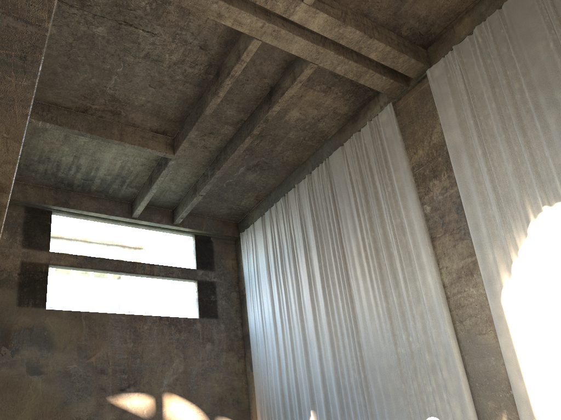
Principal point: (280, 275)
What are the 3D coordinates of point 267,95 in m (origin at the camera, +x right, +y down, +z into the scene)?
(-0.33, -4.44, 11.88)

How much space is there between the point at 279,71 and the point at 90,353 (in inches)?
364

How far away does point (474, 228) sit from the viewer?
368 inches

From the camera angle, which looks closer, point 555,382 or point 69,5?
point 555,382

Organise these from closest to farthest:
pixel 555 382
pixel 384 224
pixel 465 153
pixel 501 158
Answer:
pixel 555 382 → pixel 501 158 → pixel 465 153 → pixel 384 224

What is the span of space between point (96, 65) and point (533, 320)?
33.3 ft

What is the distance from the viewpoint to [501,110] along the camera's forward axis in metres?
9.18

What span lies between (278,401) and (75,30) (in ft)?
34.9

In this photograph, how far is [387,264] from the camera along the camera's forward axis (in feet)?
36.5

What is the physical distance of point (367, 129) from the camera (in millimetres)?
12254

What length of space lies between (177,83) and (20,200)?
6261mm

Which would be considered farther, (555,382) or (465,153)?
(465,153)

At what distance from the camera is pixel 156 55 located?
10401mm

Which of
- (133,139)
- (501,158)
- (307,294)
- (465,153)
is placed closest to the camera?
(501,158)

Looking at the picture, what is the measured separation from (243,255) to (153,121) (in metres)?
6.08

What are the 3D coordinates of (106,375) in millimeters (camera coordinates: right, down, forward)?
(-5011, 2906, 13828)

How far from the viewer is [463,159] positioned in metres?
9.73

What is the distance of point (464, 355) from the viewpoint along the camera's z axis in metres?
9.43

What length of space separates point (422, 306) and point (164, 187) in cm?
904

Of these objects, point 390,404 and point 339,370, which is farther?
point 339,370

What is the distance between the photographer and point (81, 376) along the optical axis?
1348cm

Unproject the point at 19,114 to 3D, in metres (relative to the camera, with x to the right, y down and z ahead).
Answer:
(-2.15, -1.32, 3.97)

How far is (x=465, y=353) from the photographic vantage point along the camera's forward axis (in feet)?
30.9
